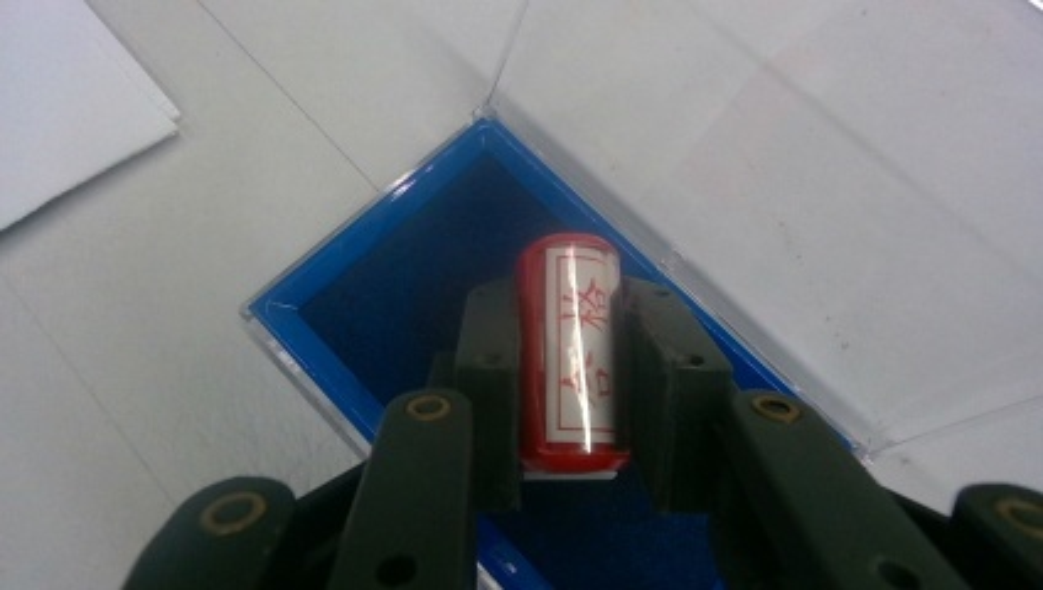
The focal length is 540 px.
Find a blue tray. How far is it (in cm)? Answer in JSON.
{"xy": [360, 313], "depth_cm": 13.2}
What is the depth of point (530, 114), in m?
0.171
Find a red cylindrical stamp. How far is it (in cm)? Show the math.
Pixel: (567, 274)
Edge pixels: (569, 234), (575, 470)
Span in the image = √((575 − 569)² + (470 − 234)²) = 236 px
True span ≈ 4.4 cm
Distance = focal length × true span / span in the image = 540 × 4.4 / 236 = 10.1 cm
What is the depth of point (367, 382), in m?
0.128
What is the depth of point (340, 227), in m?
0.140
